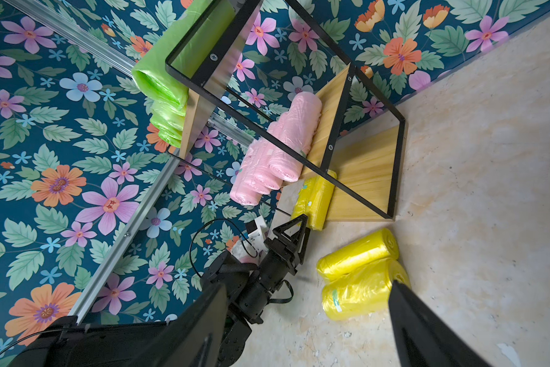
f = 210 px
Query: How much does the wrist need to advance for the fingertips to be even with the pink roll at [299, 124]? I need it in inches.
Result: 9.9 inches
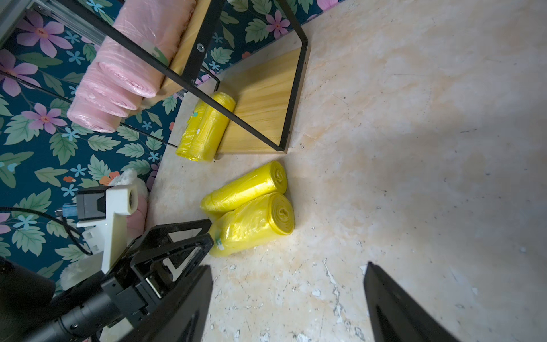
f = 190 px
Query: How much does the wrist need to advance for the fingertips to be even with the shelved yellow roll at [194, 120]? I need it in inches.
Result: 14.3 inches
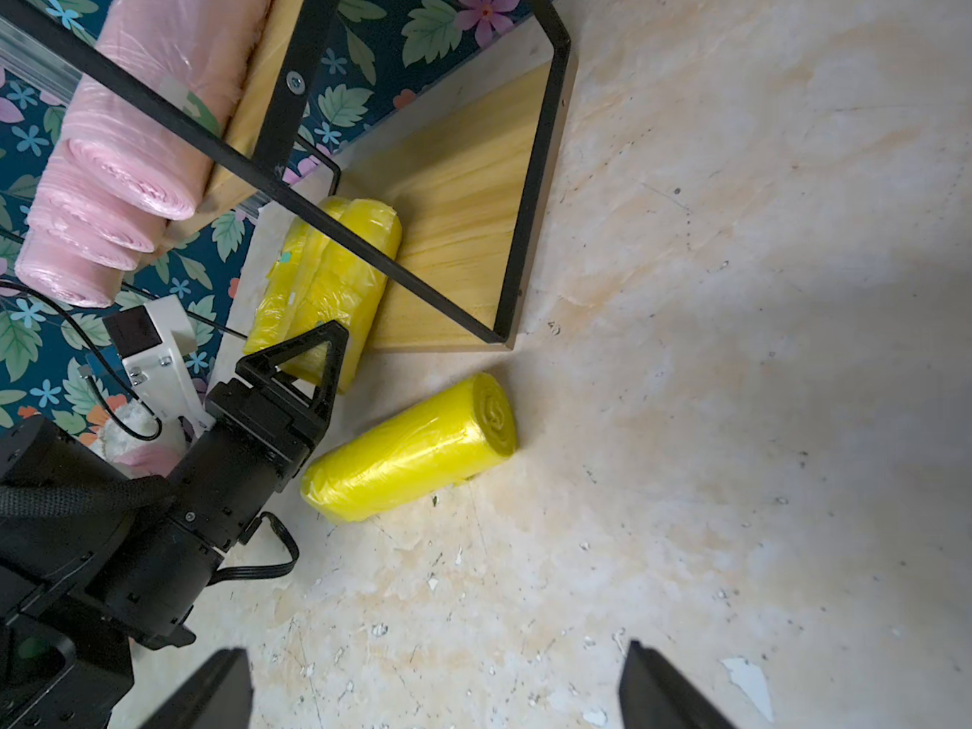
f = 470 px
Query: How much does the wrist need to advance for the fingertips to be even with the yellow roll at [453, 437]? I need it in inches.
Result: 6.0 inches
